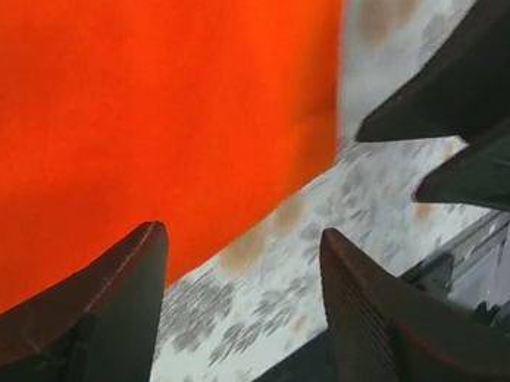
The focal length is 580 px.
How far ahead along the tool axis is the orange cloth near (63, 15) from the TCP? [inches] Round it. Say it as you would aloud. three inches
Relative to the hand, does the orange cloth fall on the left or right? left
